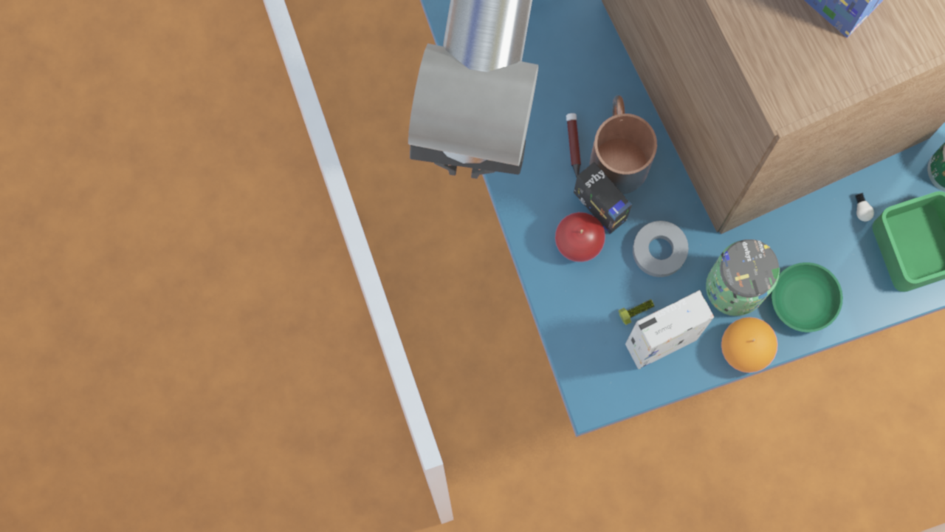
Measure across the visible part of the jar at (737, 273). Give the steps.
Physical size ~ 7.4 cm
Edge pixels: (718, 258), (766, 296)
Size in pixels = sqrt((766 - 718)**2 + (296 - 258)**2) = 61 px
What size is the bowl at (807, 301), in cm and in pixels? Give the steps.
Physical size ~ 8.8 cm
Edge pixels: (807, 262), (807, 332)
Size in pixels = 332 - 262 = 70 px
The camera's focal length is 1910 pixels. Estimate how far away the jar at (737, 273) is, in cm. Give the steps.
Depth = focal length * physical size / size in pixels = 1910 * 7.4 / 61 = 231.7 cm
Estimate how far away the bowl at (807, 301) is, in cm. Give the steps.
Depth = focal length * physical size / size in pixels = 1910 * 8.8 / 70 = 240.1 cm
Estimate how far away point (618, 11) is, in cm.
244.6
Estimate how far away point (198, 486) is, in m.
3.05
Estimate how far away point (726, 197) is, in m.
2.32
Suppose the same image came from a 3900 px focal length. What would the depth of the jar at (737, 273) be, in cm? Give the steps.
Depth = focal length * physical size / size in pixels = 3900 * 7.4 / 61 = 473.1 cm
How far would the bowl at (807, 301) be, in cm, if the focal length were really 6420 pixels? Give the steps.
Depth = focal length * physical size / size in pixels = 6420 * 8.8 / 70 = 807.1 cm
